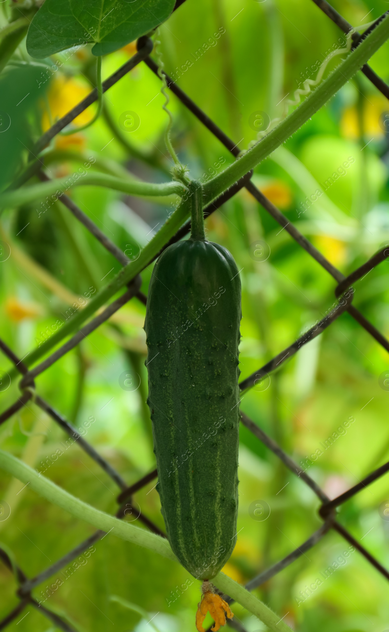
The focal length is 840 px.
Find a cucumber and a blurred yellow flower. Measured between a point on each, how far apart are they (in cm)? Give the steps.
Cucumber: at (195, 392), depth ≈ 27.4 cm
Blurred yellow flower: at (66, 100), depth ≈ 49.1 cm
Gap in the image plane ≈ 16.8 cm
Depth gap = 49.1 - 27.4 = 21.7 cm
Distance = √(gap in the image plane² + depth gap²) = √(16.8² + 21.7²) = 27.4 cm
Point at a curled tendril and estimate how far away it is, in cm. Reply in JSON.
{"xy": [178, 166], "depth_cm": 29.1}
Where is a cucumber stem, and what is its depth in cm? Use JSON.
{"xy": [197, 211], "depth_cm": 28.1}
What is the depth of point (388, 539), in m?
0.675
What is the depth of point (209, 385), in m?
0.275
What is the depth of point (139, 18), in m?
0.279
